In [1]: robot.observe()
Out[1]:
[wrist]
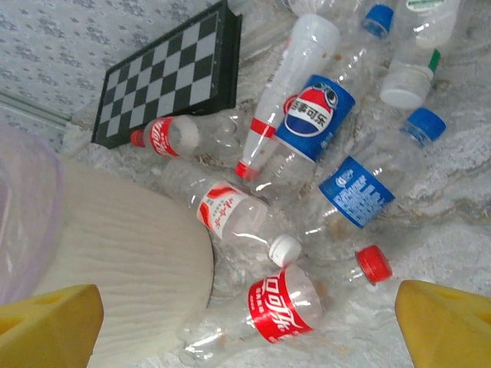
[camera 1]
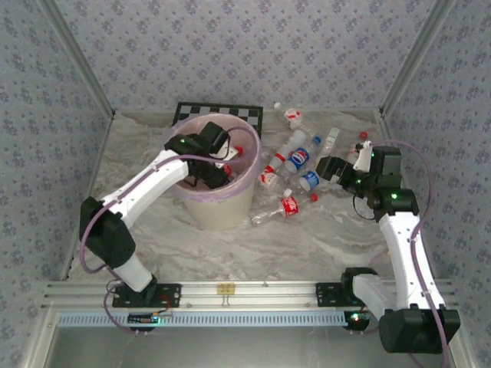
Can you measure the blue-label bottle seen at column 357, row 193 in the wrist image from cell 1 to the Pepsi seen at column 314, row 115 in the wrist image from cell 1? 9.5cm.
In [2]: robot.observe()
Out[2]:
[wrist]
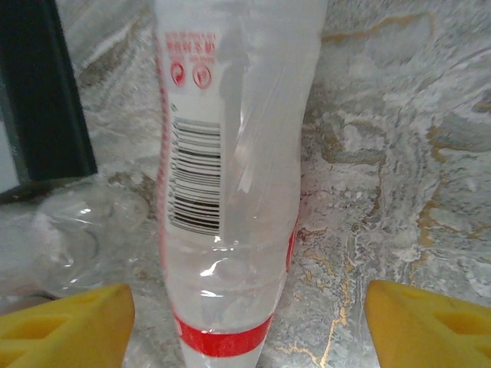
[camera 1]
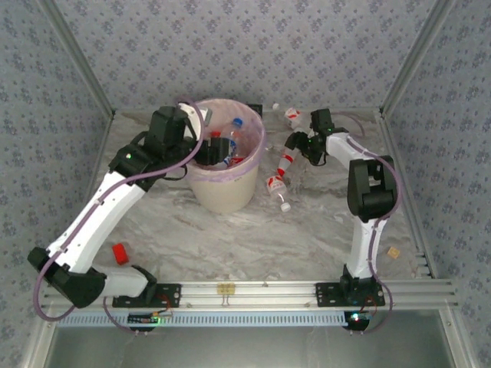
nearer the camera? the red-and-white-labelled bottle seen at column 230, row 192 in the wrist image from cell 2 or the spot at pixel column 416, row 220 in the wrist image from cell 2 The red-and-white-labelled bottle seen at column 230, row 192 in the wrist image from cell 2.
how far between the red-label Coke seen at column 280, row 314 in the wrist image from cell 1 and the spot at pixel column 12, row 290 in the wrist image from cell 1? 20.7cm.
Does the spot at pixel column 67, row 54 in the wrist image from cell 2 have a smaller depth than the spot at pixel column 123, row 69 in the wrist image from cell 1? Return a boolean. True
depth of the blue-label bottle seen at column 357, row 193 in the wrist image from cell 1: 25.7cm.
